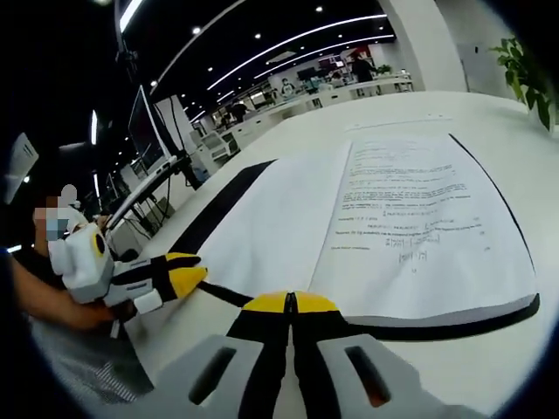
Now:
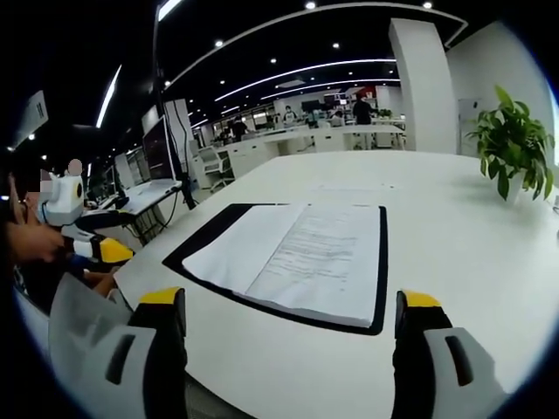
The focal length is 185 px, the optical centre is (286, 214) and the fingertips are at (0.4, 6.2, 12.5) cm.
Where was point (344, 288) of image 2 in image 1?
[489, 245]
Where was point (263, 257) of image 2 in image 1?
[321, 223]
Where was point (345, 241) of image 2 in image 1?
[441, 172]
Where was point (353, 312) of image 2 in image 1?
[523, 289]
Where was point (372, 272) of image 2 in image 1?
[506, 210]
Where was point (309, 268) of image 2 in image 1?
[415, 224]
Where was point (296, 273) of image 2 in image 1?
[397, 239]
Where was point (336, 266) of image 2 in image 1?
[456, 210]
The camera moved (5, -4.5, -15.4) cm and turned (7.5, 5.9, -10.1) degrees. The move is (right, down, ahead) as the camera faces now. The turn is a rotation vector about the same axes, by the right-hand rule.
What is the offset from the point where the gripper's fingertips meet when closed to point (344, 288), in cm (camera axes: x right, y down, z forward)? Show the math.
Match in image 1: (489, 245)
Lens distortion: too large to triangulate
Depth by eye: about 22.7 cm
Right of the camera: about 7.8 cm
Down from the camera: about 10.0 cm
From the fingertips = (right, down, depth) - fingertips = (7.8, 10.0, 22.7) - (0.4, 6.2, 12.5) = (7.4, 3.8, 10.2) cm
Between the fingers? no
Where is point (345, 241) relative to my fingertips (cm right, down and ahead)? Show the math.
Match in image 1: (441, 172)
Lens distortion: too large to triangulate
Depth by eye: about 31.8 cm
Right of the camera: about 10.5 cm
Down from the camera: about 4.8 cm
From the fingertips = (right, down, depth) - fingertips = (10.5, 4.8, 31.8) - (0.4, 6.2, 12.5) = (10.1, -1.4, 19.3) cm
Between the fingers? no
